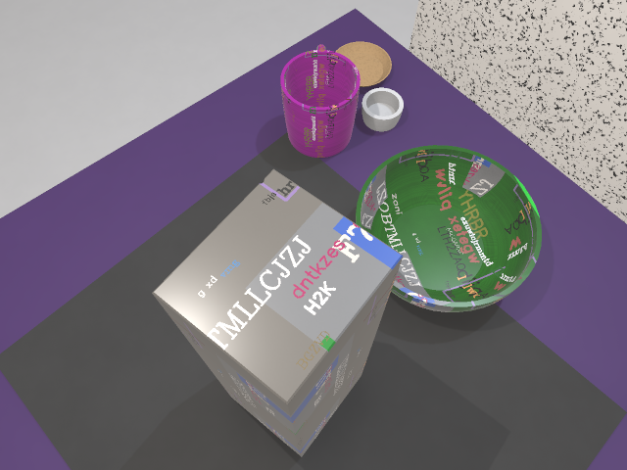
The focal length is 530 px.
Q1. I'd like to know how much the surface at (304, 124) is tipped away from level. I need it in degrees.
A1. 88

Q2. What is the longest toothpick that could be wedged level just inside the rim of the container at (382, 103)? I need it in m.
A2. 0.037

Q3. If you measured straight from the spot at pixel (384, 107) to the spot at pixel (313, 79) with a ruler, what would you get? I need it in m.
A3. 0.092

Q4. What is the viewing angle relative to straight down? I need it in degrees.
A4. 27

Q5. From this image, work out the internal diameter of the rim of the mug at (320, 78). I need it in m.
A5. 0.072

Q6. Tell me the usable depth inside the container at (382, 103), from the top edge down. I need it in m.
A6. 0.018

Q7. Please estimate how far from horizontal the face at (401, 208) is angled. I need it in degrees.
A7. 34

